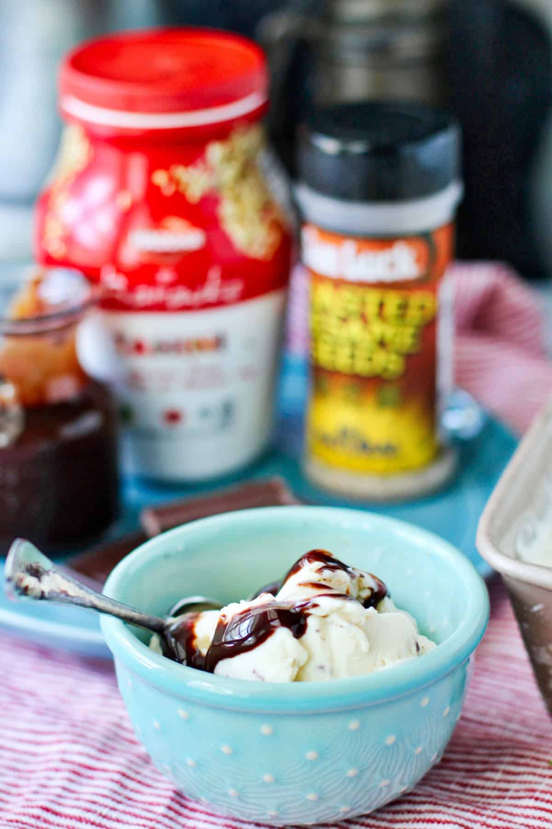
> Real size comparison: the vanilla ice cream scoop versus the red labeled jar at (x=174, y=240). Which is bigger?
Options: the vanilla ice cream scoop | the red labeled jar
the red labeled jar
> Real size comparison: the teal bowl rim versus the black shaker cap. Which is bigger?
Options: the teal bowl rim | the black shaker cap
the teal bowl rim
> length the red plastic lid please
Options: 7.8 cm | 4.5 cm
7.8 cm
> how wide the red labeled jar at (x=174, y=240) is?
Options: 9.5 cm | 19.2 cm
9.5 cm
